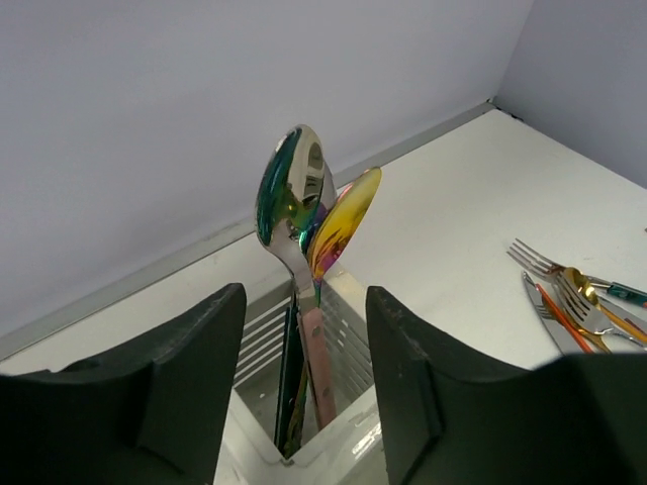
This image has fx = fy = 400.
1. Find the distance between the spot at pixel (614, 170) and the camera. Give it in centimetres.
55.6 centimeters
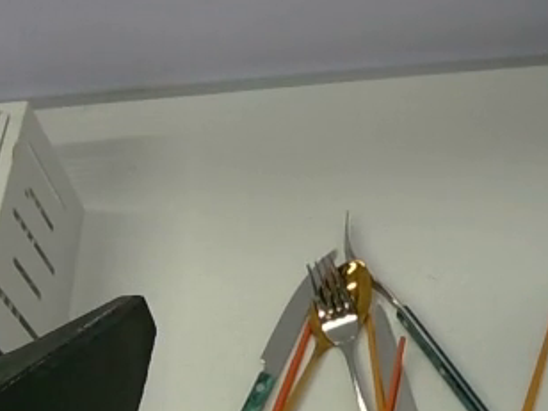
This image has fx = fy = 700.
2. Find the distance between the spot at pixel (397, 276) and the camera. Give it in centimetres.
54.9 centimeters
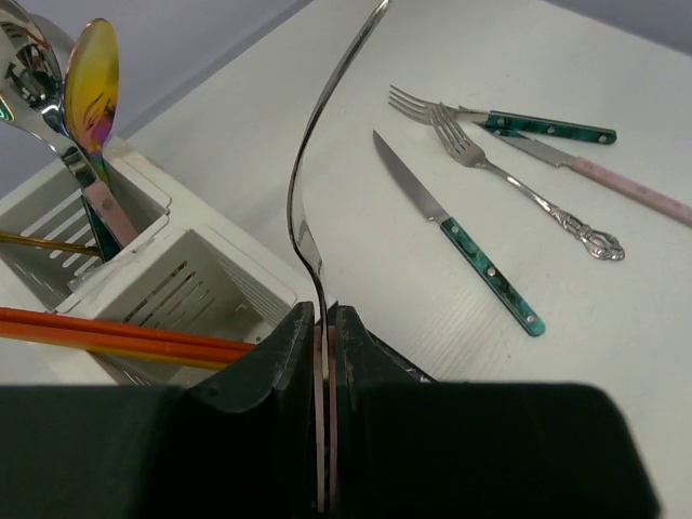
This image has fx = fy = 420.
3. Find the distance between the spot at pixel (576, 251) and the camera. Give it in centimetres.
33.7 centimeters
